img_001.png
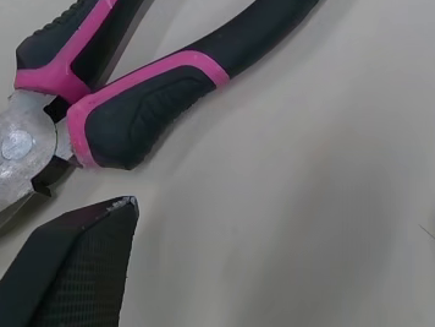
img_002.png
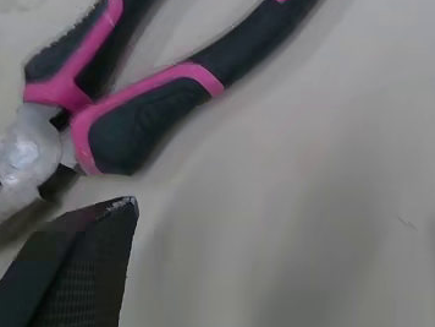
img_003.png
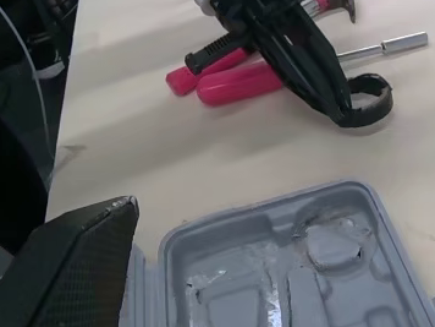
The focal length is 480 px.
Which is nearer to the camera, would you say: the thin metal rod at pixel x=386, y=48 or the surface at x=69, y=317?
surface at x=69, y=317
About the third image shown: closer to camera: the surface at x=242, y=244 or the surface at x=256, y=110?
surface at x=242, y=244
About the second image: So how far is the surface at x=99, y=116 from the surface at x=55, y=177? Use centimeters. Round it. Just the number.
2
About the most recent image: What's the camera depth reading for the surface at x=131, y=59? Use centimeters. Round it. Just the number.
45
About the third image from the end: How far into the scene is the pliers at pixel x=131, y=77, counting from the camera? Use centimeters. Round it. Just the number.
13
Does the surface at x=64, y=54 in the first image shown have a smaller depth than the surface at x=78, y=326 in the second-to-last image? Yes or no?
No
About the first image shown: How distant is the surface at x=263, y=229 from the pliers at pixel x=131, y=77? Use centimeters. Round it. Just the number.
5
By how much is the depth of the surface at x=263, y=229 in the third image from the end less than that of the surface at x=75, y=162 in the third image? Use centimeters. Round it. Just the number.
24
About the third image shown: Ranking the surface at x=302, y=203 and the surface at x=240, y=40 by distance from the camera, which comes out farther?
surface at x=240, y=40
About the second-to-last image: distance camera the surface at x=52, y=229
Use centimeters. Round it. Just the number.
8
